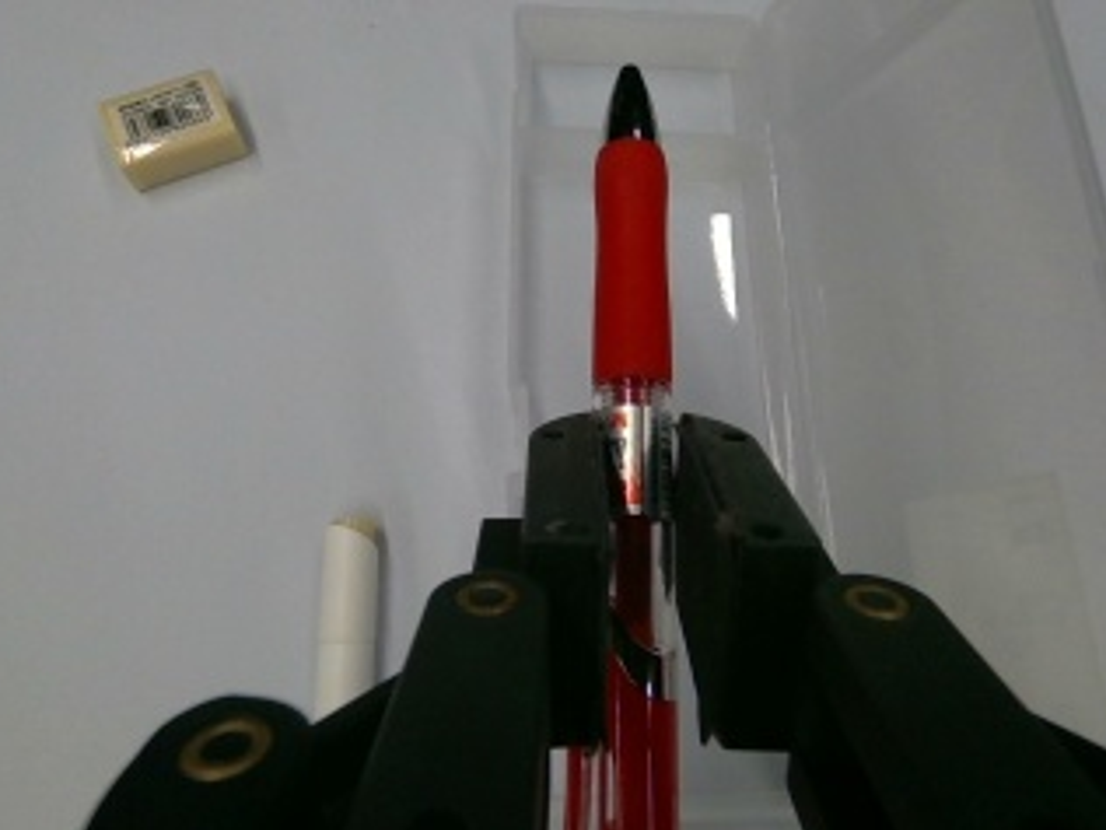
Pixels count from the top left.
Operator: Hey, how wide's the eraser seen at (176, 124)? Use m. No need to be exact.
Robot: approx. 0.03 metres
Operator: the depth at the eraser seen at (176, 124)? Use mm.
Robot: approx. 206 millimetres
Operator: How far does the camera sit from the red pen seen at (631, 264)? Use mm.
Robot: approx. 109 millimetres
